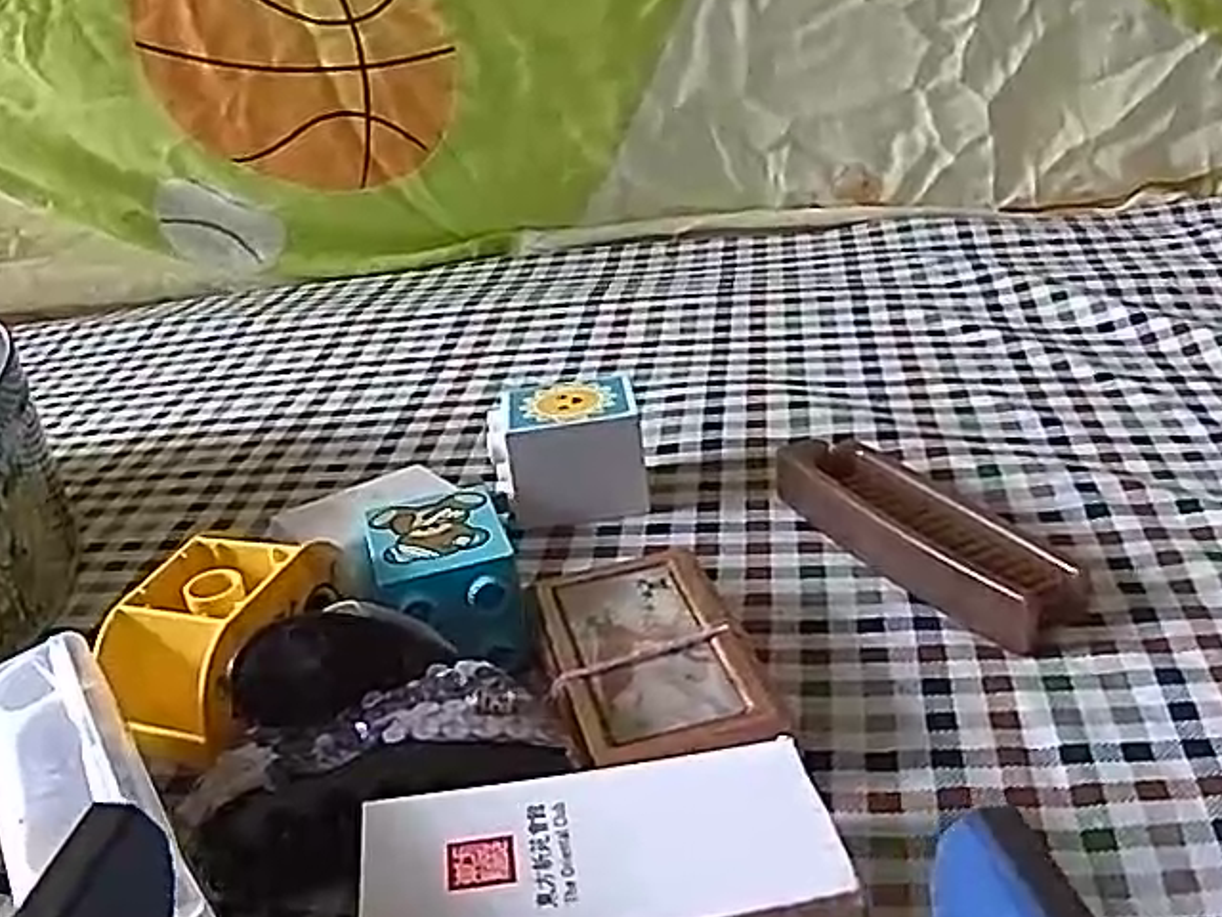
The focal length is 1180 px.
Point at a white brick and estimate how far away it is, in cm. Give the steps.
Position in the image: (575, 442)
Edges: (492, 461), (644, 446)
Size in pixels = √((644 − 492)² + (461 − 446)²) = 153 px
Real size ≈ 4.2 cm
Depth = focal length × real size ÷ size in pixels = 1180 × 4.2 ÷ 153 = 32.4 cm
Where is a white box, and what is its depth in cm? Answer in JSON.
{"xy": [604, 891], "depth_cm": 17.3}
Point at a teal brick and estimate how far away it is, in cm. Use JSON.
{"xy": [442, 556], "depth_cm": 26.4}
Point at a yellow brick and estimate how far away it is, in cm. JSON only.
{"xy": [212, 633], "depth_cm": 23.0}
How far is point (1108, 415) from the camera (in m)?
0.351
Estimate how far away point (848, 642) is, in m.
0.265
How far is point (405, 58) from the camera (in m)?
0.519
